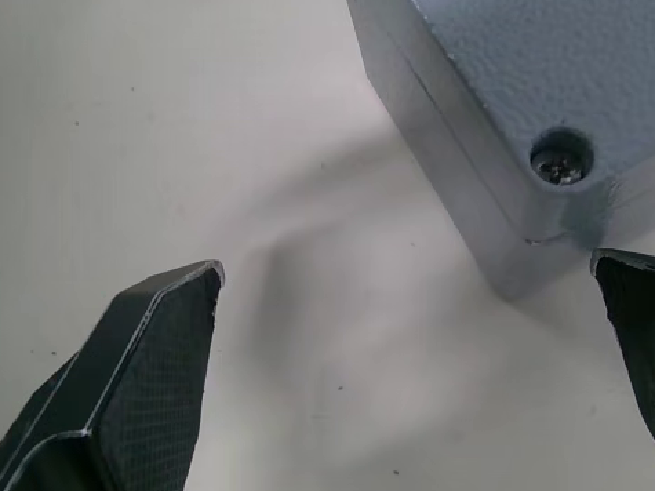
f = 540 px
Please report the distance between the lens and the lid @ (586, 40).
Estimated at 7.2 cm.
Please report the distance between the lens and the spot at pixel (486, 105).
Estimated at 7.1 cm.
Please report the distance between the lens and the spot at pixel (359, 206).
Estimated at 13.4 cm.
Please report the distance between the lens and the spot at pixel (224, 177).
Estimated at 14.4 cm.
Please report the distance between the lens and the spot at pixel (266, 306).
Estimated at 13.0 cm.
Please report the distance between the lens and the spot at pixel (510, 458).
Estimated at 10.7 cm.
